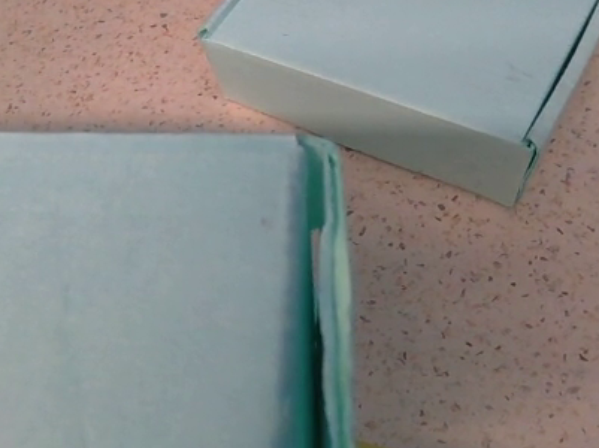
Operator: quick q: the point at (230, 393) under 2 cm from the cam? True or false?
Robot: false
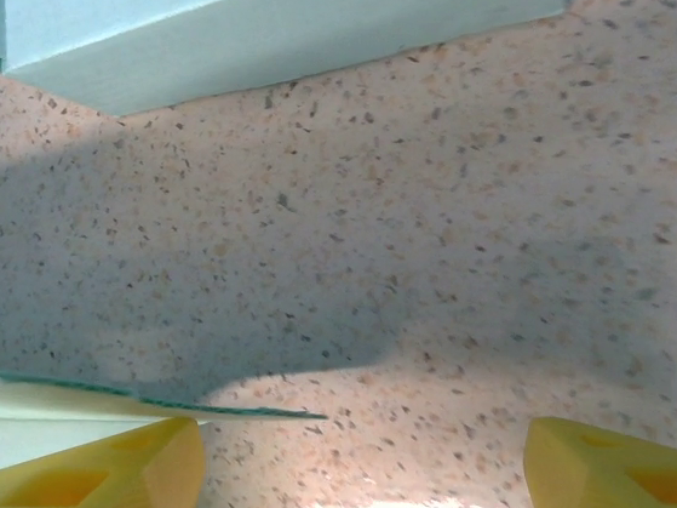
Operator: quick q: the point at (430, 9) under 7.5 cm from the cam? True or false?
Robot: false
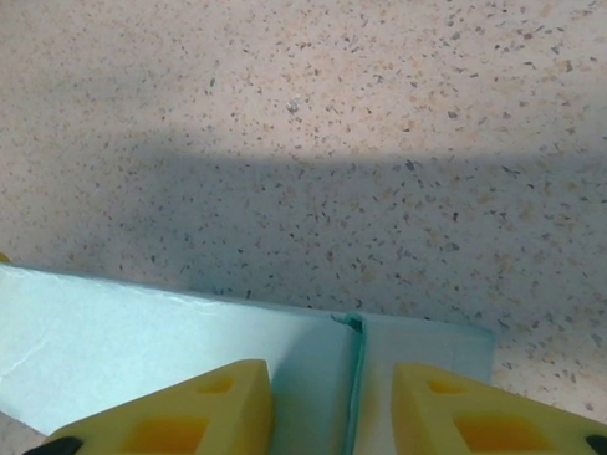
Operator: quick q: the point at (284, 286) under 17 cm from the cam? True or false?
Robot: false
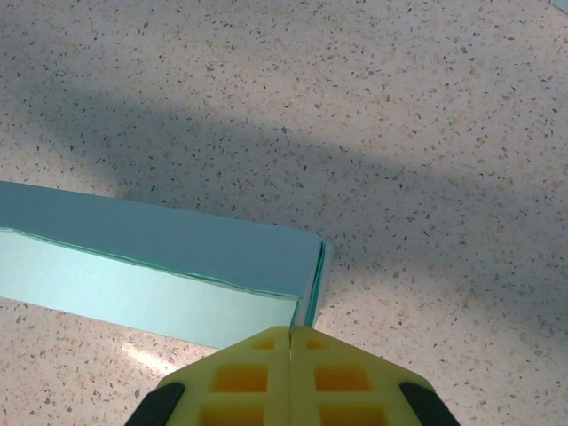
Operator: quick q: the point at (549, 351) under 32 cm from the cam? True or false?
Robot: true
